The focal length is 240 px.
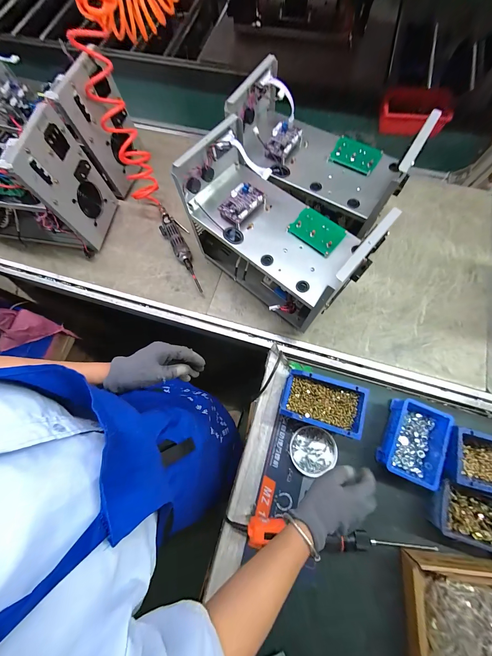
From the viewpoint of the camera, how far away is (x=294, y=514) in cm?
34.5

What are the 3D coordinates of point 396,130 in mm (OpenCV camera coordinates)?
(472, -620, 744)

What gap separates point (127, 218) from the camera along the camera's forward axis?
74.6 centimetres

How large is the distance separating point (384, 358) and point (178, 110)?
122.5 cm

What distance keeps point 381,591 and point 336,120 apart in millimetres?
1286

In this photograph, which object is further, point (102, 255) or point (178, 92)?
point (178, 92)

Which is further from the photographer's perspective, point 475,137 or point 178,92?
point 178,92

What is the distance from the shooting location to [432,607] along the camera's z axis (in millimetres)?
433

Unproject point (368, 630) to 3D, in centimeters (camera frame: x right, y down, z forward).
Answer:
(23.1, 57.1, 44.7)

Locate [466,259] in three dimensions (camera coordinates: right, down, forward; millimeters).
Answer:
(614, -191, 658)

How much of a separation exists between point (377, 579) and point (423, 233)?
83.2 cm

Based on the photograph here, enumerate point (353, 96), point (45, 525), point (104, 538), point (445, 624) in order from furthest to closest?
point (353, 96) → point (445, 624) → point (104, 538) → point (45, 525)

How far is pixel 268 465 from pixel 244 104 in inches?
30.02

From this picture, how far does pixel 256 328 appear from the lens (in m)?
0.63

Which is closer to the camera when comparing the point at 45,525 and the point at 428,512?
the point at 45,525

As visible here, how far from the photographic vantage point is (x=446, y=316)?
2.024 ft

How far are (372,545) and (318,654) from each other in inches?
8.24

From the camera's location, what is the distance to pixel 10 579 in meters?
0.13

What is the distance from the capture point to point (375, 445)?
0.53 metres

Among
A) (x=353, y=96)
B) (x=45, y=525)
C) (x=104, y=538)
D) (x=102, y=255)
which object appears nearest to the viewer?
(x=45, y=525)

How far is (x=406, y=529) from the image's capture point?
477mm

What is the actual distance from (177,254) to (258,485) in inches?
23.75

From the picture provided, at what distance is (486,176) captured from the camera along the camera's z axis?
26.61 inches
